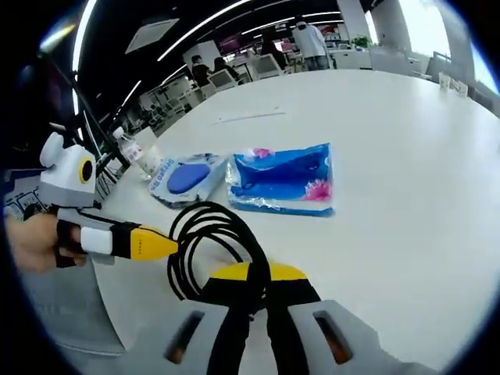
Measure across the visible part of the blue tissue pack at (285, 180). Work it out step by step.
Actual size ~ 12.9 cm
Opposite edges: (228, 183), (332, 179)
Size in the image = sqrt((332 - 228)**2 + (183 - 179)**2) = 104 px
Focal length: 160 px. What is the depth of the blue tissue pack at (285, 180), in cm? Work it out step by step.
Distance from the camera = focal length * actual size / size in the image = 160 * 12.9 / 104 = 19.8 cm
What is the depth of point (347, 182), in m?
0.177
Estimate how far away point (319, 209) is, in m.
0.163
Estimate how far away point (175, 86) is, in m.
4.208
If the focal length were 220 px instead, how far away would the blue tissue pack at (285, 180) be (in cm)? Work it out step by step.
Distance from the camera = focal length * actual size / size in the image = 220 * 12.9 / 104 = 27.3 cm
